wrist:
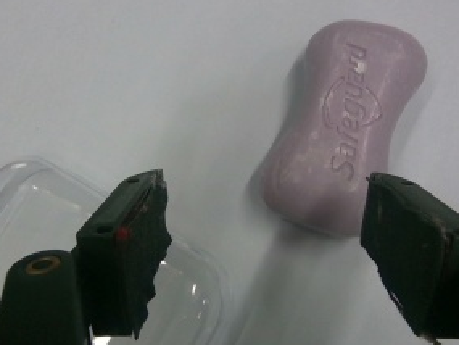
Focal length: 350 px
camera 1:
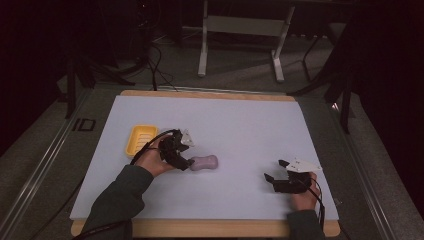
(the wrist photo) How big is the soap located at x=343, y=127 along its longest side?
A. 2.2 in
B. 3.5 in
B
